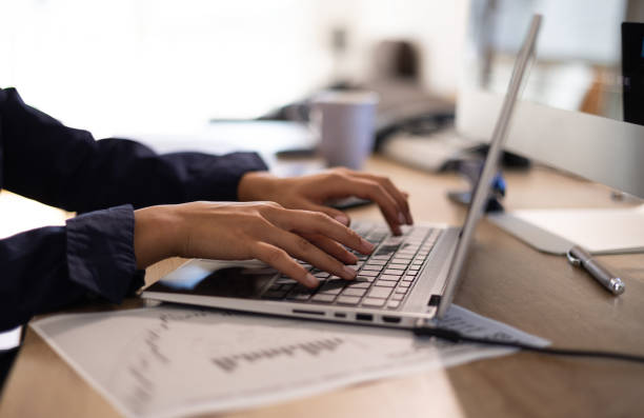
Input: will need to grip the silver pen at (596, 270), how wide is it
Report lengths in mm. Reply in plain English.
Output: The silver pen at (596, 270) has a width of 12 mm.
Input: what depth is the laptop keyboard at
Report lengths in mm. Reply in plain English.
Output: The range from the camera to the laptop keyboard is 695 mm.
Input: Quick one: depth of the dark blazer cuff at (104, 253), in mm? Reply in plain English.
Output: From the lens, the dark blazer cuff at (104, 253) is about 662 mm away.
